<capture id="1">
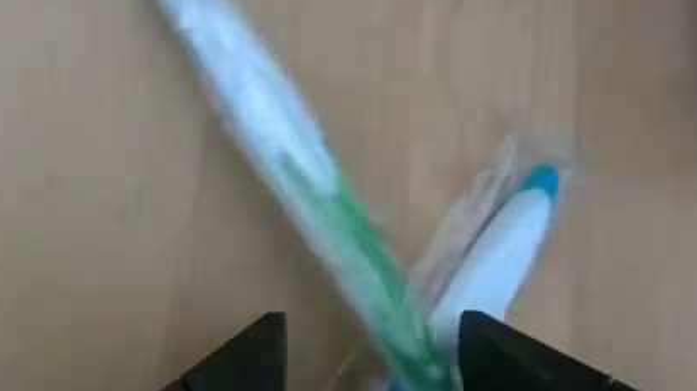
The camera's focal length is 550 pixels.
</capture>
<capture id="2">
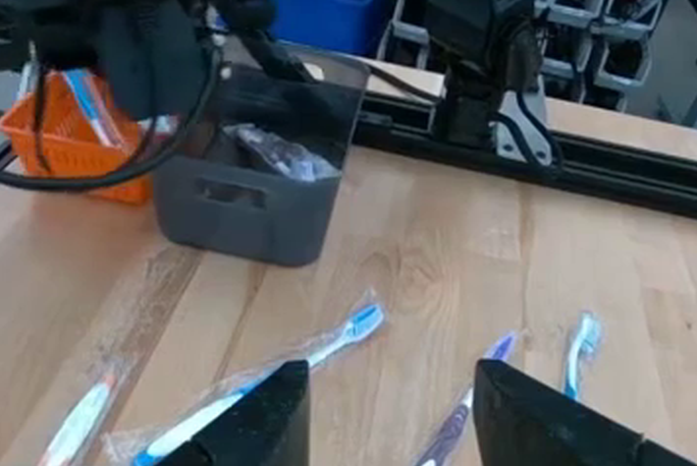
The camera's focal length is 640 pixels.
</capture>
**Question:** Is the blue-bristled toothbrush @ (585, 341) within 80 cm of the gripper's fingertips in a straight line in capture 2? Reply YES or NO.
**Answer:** YES

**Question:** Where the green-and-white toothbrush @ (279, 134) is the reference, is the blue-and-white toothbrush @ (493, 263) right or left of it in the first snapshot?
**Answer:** Right

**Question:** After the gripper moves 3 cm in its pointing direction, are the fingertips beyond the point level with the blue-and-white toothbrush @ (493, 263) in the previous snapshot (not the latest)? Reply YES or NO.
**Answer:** YES

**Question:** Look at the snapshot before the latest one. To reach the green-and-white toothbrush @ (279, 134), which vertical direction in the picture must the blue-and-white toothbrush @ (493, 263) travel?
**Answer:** Up

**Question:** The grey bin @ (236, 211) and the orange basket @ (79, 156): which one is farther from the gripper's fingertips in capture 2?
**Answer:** The orange basket

